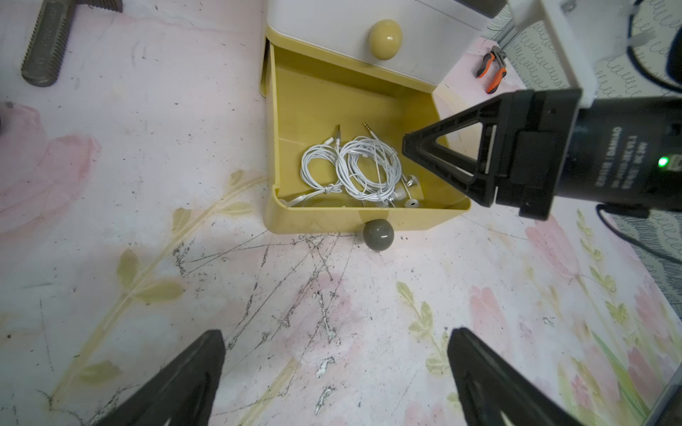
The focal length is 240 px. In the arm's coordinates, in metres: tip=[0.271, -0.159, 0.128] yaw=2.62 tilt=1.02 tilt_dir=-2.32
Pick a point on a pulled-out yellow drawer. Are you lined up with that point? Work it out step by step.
Pulled-out yellow drawer: pixel (318, 95)
Where the gripper would land if lowered vertically: (287, 347)
Offset right in the image: about 0.009 m
Offset up in the image: about 0.257 m
Image right, in the arm's axes = (cos(yaw), sin(yaw)) = (cos(2.62), sin(2.62)) = (-0.867, 0.498)
Image up, in the arm's axes = (-sin(yaw), cos(yaw)) = (-0.498, -0.867)
Move = offset right * image right + offset up * image up = 0.009 * (-0.867, 0.498) + 0.257 * (-0.498, -0.867) = (-0.136, -0.218) m
Target = tip + move = (0.271, -0.159) + (-0.136, -0.218) = (0.135, -0.377) m
Distance to move = sqrt((-0.136)^2 + (-0.218)^2) = 0.257 m
Lined up (within 0.02 m)? 0.257 >= 0.02, so no
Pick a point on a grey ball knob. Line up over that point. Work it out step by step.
Grey ball knob: pixel (377, 233)
Where the gripper would land if lowered vertically: (287, 347)
Offset right in the image: about 0.065 m
Offset up in the image: about 0.084 m
Image right, in the arm's axes = (cos(yaw), sin(yaw)) = (cos(2.62), sin(2.62)) = (-0.867, 0.498)
Image up, in the arm's axes = (-sin(yaw), cos(yaw)) = (-0.498, -0.867)
Move = offset right * image right + offset up * image up = 0.065 * (-0.867, 0.498) + 0.084 * (-0.498, -0.867) = (-0.098, -0.040) m
Target = tip + move = (0.271, -0.159) + (-0.098, -0.040) = (0.173, -0.199) m
Distance to move = sqrt((-0.098)^2 + (-0.040)^2) = 0.106 m
Lined up to begin with (within 0.02 m)? 0.106 >= 0.02, so no
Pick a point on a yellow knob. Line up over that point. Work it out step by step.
Yellow knob: pixel (384, 34)
Where the gripper would land if lowered vertically: (287, 347)
Offset right in the image: about 0.039 m
Offset up in the image: about 0.215 m
Image right, in the arm's axes = (cos(yaw), sin(yaw)) = (cos(2.62), sin(2.62)) = (-0.867, 0.498)
Image up, in the arm's axes = (-sin(yaw), cos(yaw)) = (-0.498, -0.867)
Move = offset right * image right + offset up * image up = 0.039 * (-0.867, 0.498) + 0.215 * (-0.498, -0.867) = (-0.141, -0.167) m
Target = tip + move = (0.271, -0.159) + (-0.141, -0.167) = (0.130, -0.326) m
Distance to move = sqrt((-0.141)^2 + (-0.167)^2) = 0.219 m
Lined up to begin with (within 0.02 m)? 0.219 >= 0.02, so no
